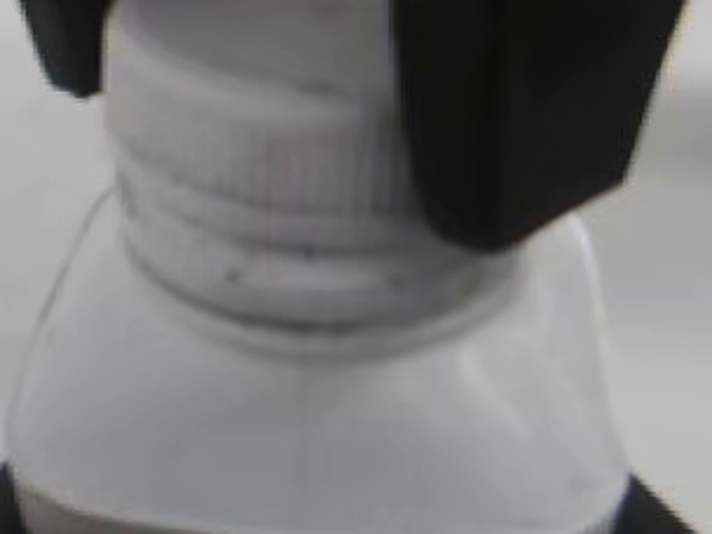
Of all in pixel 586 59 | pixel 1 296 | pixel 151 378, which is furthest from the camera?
pixel 1 296

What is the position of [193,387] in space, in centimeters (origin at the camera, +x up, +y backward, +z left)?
(-1.0, -9.9, 1.4)

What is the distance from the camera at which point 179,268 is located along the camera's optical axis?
0.098 m

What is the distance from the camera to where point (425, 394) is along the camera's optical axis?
9.8 centimetres

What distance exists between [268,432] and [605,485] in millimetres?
33

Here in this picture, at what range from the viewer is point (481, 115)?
0.079 m

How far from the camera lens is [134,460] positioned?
0.098m

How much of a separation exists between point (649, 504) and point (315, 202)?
4.3cm

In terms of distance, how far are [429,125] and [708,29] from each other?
1.150 feet

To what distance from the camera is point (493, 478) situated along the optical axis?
0.319 feet

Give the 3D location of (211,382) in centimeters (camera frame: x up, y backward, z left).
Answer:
(-1.0, -9.8, 1.2)

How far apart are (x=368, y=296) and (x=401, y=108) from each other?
0.055ft

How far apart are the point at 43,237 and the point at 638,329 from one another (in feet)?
0.480

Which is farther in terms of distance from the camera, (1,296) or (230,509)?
(1,296)

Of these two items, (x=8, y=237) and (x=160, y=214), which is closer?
(x=160, y=214)

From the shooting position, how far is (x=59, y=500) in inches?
3.90

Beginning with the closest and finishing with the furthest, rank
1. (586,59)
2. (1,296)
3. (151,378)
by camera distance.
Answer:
(586,59), (151,378), (1,296)

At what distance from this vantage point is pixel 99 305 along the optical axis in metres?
0.106

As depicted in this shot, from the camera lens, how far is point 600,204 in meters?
0.314

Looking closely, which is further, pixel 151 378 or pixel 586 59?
pixel 151 378

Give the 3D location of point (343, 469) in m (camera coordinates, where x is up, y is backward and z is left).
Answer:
(-0.017, -0.096, 0.001)

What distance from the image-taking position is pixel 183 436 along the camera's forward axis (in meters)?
0.098

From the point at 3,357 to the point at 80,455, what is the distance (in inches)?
6.37
